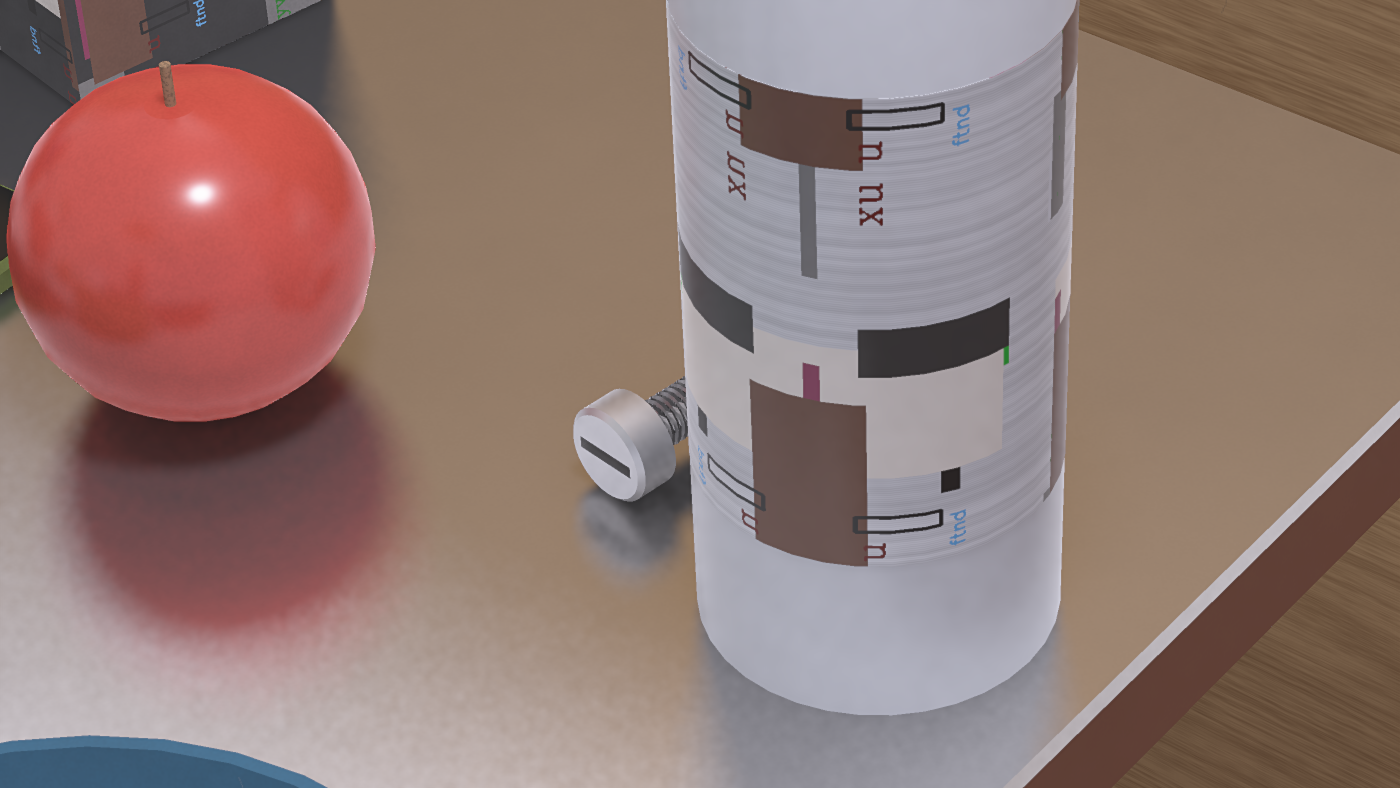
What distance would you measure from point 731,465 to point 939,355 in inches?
2.15

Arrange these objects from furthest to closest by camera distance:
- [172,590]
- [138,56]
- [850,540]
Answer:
[138,56], [172,590], [850,540]

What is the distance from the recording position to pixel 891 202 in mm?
669

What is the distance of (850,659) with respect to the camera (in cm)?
74.0

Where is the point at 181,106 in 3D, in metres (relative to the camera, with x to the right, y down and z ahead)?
(-0.111, -0.062, 0.796)

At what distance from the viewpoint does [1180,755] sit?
119.6 centimetres

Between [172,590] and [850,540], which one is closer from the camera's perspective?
[850,540]

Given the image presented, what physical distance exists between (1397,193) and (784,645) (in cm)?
22.4

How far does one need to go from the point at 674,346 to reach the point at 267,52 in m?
0.164

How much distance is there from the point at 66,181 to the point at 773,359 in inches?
7.04

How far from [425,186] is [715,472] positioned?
0.191 meters

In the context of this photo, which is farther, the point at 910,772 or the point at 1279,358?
the point at 1279,358

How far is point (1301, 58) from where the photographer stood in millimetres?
1009

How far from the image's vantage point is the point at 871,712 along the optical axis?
0.748 metres

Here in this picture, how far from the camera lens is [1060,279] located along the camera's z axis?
708 millimetres

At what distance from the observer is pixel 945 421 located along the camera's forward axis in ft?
2.307

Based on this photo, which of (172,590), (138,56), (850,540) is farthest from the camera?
(138,56)

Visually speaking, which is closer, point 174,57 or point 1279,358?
point 1279,358

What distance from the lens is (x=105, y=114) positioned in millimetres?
798

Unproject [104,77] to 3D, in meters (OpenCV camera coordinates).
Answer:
(-0.148, -0.079, 0.926)

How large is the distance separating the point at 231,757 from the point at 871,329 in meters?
0.142

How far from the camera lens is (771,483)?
2.358 feet

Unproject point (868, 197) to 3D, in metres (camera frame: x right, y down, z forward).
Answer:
(0.030, -0.035, 0.668)
